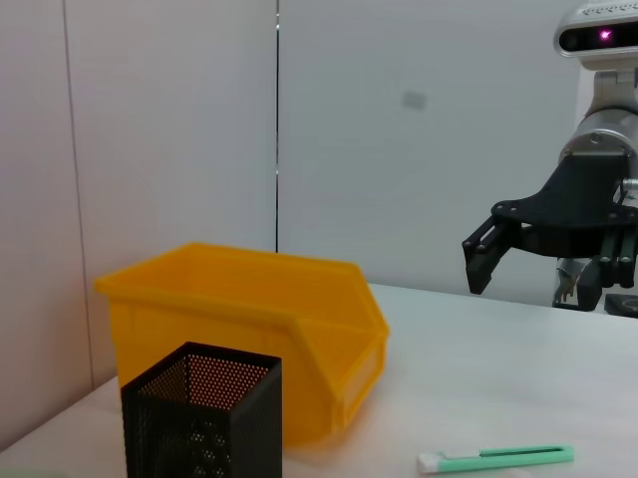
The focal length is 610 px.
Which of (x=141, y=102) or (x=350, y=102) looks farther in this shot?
(x=350, y=102)

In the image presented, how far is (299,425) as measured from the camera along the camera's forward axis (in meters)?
0.475

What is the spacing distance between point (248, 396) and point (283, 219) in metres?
0.593

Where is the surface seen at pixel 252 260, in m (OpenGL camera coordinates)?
(-0.059, -0.019, -0.597)

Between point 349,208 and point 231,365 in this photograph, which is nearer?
point 231,365

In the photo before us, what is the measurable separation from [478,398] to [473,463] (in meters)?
0.122

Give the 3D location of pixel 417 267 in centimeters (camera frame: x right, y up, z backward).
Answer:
(15.2, -3.7, -88.0)

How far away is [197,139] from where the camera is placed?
2.304 feet

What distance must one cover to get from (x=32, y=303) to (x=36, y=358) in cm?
4.9

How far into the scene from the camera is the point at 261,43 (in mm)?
823

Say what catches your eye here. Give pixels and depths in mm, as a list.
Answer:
- pen holder [198, 408]: 334 mm
- trash can [249, 330]: 462 mm
- art knife [499, 458]: 462 mm

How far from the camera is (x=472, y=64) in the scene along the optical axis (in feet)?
2.609

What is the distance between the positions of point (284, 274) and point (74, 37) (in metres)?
0.275

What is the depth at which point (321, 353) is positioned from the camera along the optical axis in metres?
0.581

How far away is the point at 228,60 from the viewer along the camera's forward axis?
0.745m

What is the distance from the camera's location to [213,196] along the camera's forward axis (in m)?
0.753

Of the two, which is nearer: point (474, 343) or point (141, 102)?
point (141, 102)

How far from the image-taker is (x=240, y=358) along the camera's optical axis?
402 millimetres
